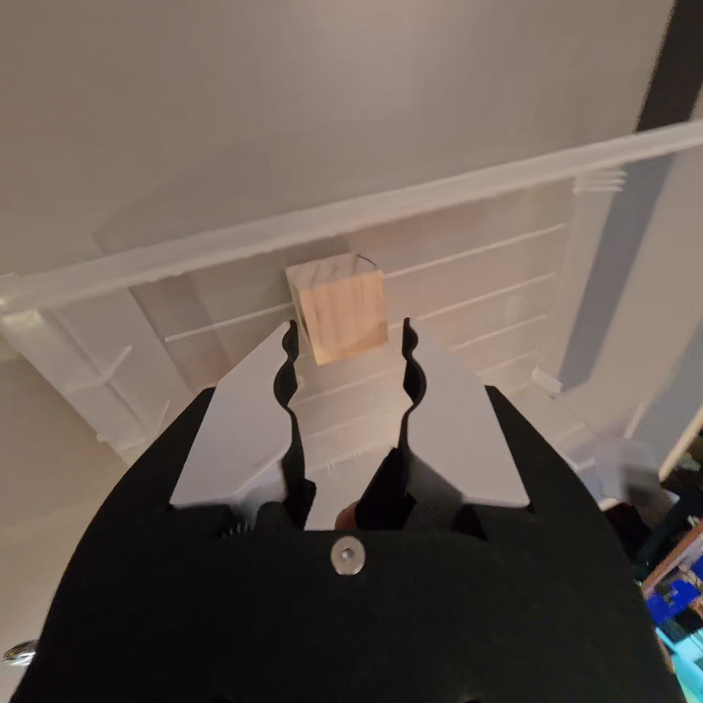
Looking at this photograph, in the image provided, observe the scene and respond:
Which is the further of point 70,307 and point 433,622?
point 70,307

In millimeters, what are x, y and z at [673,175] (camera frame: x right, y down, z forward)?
(229, -125, 210)

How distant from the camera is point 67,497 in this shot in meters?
0.18

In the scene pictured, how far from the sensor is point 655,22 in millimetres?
154

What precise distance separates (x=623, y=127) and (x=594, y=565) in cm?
24.6

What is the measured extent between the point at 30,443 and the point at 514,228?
30.5cm

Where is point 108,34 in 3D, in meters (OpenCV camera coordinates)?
(-0.082, -0.107, 0.100)

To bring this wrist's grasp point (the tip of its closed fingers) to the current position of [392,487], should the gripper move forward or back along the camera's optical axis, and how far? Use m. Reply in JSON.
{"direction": "back", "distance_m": 0.055}

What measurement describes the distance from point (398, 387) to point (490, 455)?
0.503 ft

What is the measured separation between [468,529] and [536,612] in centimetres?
2.0

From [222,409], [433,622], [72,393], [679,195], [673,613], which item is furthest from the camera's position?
[673,613]

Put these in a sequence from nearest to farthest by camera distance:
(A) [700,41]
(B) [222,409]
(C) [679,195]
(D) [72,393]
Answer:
(B) [222,409]
(D) [72,393]
(A) [700,41]
(C) [679,195]

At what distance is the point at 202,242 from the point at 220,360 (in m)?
0.06

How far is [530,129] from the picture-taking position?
0.529 feet

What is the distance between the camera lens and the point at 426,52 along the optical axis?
13.0 centimetres

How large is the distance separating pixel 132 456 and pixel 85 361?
46mm

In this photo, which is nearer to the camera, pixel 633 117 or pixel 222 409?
pixel 222 409

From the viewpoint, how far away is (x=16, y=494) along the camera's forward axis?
16.8cm

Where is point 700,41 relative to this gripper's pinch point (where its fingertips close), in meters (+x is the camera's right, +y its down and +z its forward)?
(0.197, -0.161, 0.014)

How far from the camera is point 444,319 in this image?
0.678ft

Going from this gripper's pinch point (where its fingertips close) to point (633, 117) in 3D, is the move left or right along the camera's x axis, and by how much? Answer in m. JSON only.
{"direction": "right", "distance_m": 0.169}

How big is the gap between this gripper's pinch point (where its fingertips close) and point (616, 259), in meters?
0.23

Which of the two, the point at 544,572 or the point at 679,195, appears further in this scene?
the point at 679,195

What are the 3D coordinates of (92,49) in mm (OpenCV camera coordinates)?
(-88, -103, 100)

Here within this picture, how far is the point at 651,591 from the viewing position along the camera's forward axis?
5.896ft

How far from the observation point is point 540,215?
0.19m

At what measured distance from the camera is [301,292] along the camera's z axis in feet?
0.40
